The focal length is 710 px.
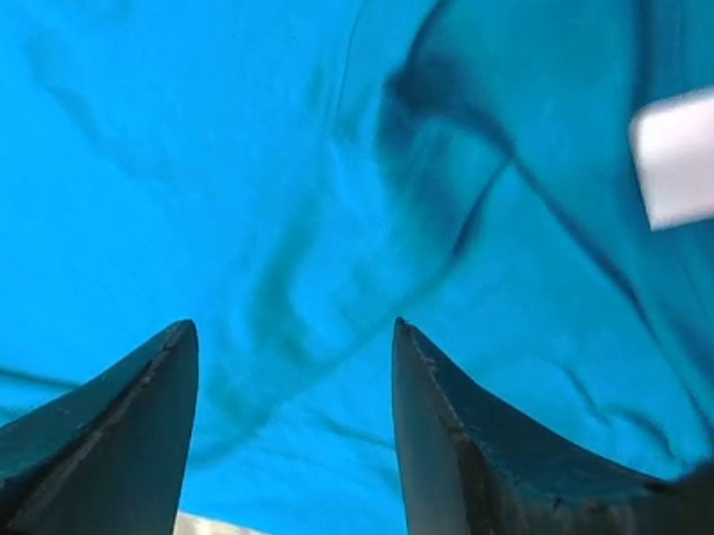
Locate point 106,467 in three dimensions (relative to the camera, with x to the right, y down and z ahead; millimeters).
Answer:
(-31, 25, 86)

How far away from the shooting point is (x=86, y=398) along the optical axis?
10.0 centimetres

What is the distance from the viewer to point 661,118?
0.16 meters

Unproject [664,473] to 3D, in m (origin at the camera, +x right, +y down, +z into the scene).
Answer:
(0.084, 0.056, 0.198)

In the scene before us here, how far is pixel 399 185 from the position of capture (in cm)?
21.1

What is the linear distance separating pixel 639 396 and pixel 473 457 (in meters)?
0.13

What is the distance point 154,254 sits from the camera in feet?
0.94

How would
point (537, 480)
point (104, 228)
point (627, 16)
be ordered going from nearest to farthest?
point (537, 480) → point (627, 16) → point (104, 228)

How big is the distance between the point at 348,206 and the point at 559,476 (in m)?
0.16

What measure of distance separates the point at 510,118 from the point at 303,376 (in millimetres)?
126

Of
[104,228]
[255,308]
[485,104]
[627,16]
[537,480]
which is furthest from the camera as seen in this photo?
[104,228]

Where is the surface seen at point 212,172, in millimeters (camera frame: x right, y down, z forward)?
(-52, -34, 251)

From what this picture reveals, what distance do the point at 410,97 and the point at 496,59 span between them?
27 mm

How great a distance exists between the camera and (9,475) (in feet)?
0.23

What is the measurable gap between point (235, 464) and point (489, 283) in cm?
15.7

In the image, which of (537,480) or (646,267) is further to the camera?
(646,267)

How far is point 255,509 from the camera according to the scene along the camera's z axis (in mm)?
310

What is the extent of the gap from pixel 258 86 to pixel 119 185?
0.09 meters

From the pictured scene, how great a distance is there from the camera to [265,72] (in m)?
0.22

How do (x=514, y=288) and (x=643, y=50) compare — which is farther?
(x=514, y=288)

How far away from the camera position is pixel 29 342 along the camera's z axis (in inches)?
14.48

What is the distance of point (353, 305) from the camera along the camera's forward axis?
23.7cm

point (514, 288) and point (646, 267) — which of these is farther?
point (514, 288)
